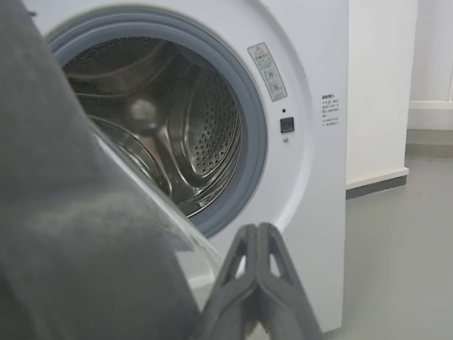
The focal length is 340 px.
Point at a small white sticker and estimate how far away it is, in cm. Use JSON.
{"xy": [260, 54], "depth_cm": 46.4}
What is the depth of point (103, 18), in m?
0.39
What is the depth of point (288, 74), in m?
0.49
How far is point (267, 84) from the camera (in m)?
0.49
